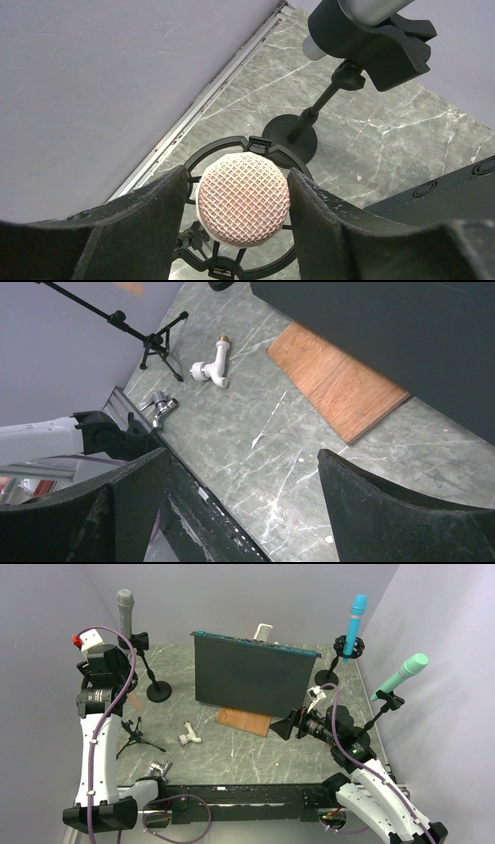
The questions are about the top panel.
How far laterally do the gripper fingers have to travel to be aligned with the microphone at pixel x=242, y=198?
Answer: It's 4 mm right.
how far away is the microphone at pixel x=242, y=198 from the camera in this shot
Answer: The microphone at pixel x=242, y=198 sits about 115 mm away.
